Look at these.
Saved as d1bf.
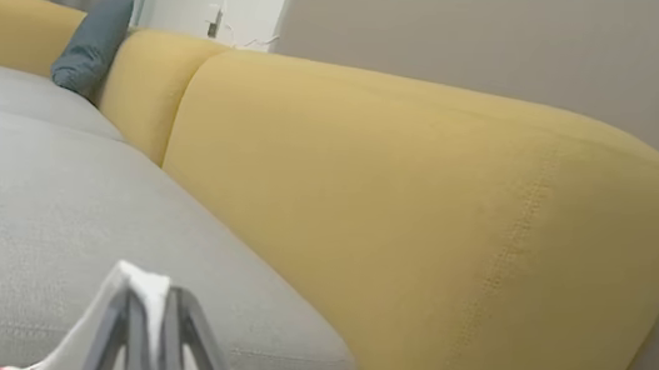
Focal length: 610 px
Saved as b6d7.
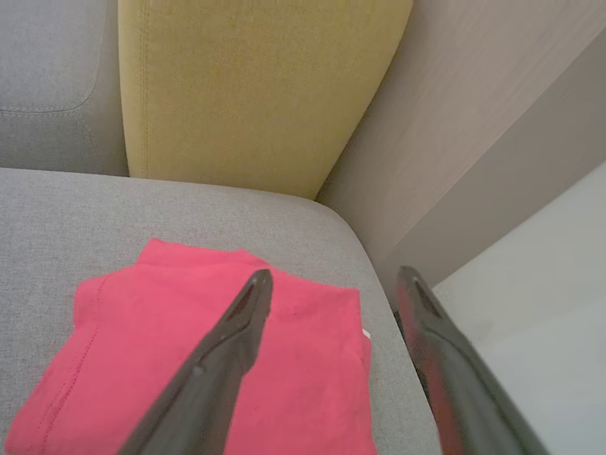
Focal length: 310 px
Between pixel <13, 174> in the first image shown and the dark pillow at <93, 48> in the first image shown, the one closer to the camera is pixel <13, 174> in the first image shown.
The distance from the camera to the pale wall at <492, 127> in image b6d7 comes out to 12 inches.
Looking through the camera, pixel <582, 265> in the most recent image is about 14 inches away.
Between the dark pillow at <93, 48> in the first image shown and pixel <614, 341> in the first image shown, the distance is 81 inches.
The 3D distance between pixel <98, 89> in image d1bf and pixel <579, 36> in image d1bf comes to 70 inches.
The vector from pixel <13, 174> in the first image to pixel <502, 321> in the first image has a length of 27 inches.
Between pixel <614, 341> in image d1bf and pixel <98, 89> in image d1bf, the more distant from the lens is pixel <98, 89> in image d1bf.
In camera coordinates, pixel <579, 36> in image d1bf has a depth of 44 inches.
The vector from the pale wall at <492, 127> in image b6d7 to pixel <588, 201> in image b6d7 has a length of 8 inches.
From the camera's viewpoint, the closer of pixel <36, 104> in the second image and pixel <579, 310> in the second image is pixel <579, 310> in the second image.
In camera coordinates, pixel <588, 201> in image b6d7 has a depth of 14 inches.
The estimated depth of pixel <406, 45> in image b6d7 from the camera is 16 inches.
